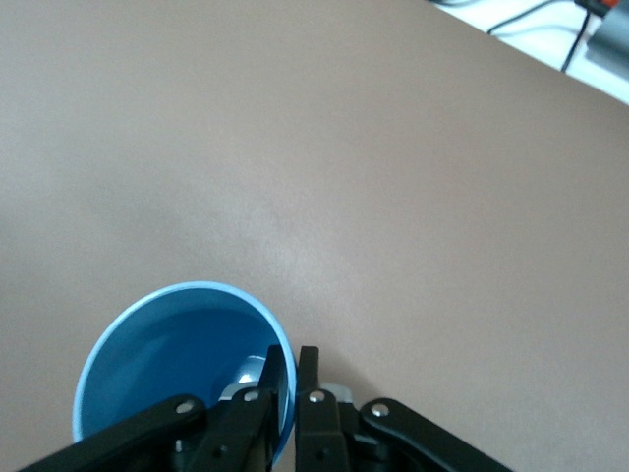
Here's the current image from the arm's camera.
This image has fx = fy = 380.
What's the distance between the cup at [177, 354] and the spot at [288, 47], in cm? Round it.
26 centimetres.

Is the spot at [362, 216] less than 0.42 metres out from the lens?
Yes.

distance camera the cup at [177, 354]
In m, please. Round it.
0.17 metres.

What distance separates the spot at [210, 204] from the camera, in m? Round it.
0.29 metres.

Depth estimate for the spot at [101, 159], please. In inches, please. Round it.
12 inches.

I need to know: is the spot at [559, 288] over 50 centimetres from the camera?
No.

